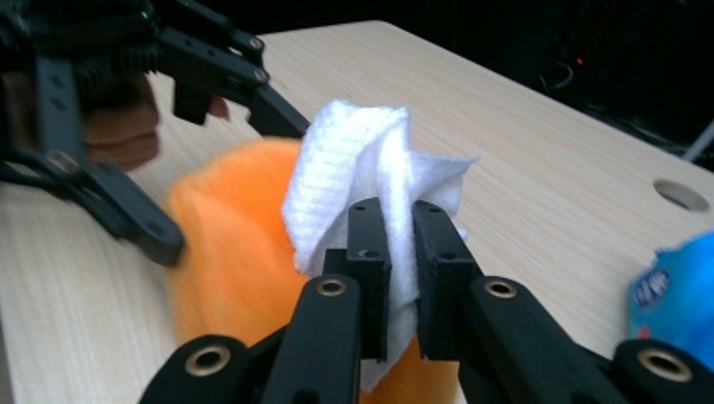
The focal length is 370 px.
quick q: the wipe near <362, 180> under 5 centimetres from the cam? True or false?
false
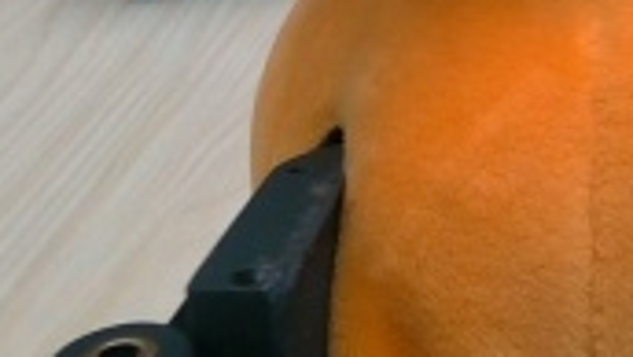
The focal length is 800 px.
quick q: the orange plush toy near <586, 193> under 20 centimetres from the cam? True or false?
true
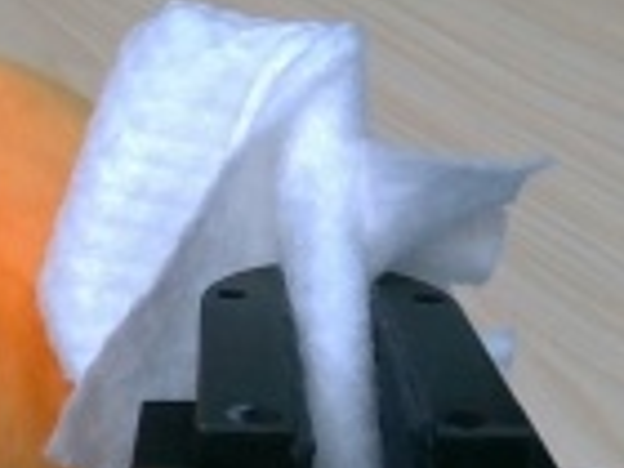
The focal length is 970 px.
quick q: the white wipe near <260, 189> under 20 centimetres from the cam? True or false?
true
